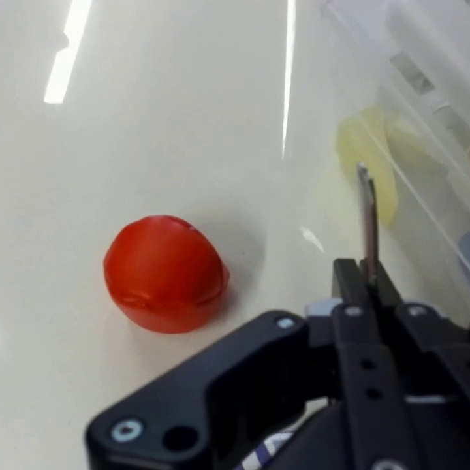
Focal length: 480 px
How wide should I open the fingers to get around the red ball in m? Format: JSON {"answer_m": 0.060}
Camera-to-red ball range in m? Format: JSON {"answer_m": 0.214}
